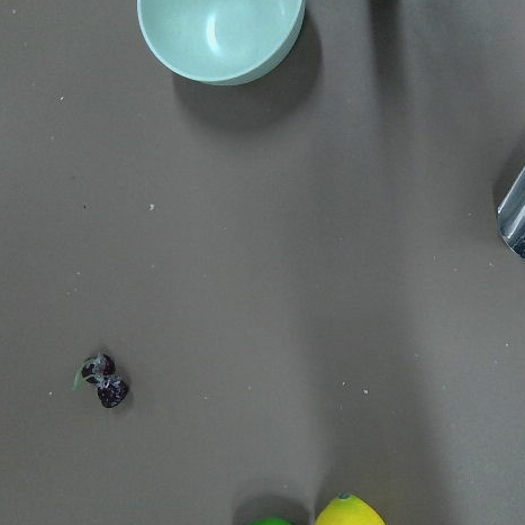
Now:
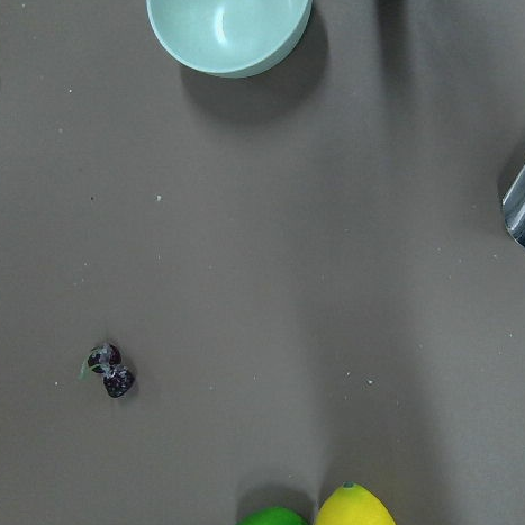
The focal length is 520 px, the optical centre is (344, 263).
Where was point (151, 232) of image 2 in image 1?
[144, 240]
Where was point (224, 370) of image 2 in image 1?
[219, 380]
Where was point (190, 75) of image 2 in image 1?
[182, 84]
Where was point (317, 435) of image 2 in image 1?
[313, 445]
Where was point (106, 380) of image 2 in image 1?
[100, 390]
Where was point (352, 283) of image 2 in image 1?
[347, 292]
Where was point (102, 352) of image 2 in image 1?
[96, 362]
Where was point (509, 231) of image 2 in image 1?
[505, 239]
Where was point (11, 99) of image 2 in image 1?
[2, 107]
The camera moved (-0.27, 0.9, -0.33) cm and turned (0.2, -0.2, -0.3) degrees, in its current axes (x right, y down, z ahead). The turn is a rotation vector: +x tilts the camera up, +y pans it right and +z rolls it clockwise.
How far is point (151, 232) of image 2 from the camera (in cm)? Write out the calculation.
Same point in image 1: (144, 240)
Lens distortion: small
With the camera's turn undone = (144, 240) rotated by (-0.2, 0.2, 0.3) degrees = (146, 241)
Shift in y = 241 - 232 = 9 px, too small to triangulate
Depth by eye ≈ 46.7 cm
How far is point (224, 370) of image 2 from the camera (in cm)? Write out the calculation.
Same point in image 1: (219, 380)
Lens distortion: small
With the camera's turn undone = (219, 380) rotated by (-0.2, 0.2, 0.3) degrees = (220, 381)
Shift in y = 381 - 370 = 11 px
Pixels from centre = 381 - 263 = 118 px
Depth = (focal length × move down - pixels from centre × move ahead) / shift = (520 × 0.9 - 118 × (-0.33)) / 11 = (468 - (-38.94)) / 11 = 506.94 / 11 = 46.1 cm
